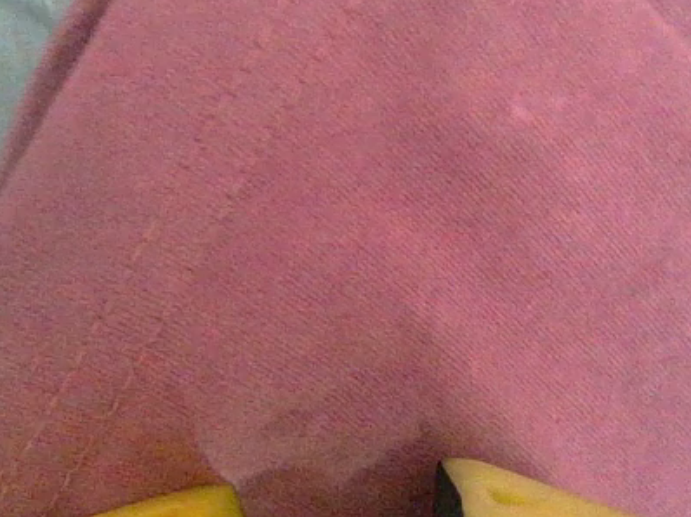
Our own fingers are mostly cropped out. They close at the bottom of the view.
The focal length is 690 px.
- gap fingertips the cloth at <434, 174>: 5 cm.
